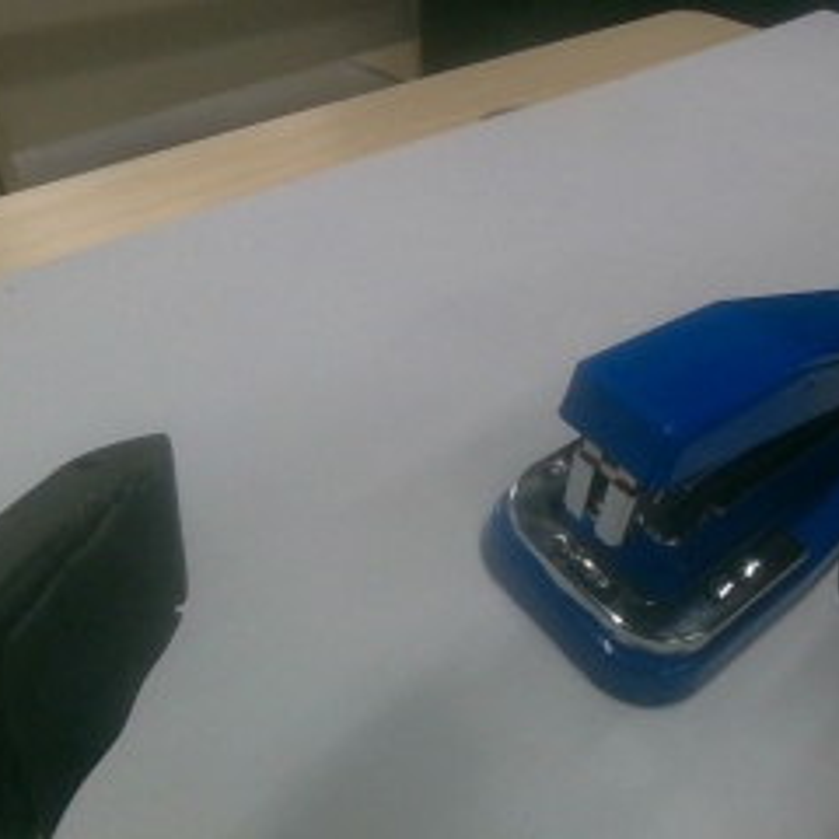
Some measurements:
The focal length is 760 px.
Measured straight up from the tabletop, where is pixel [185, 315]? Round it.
0 in

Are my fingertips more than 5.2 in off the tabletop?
no

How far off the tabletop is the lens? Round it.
6 in

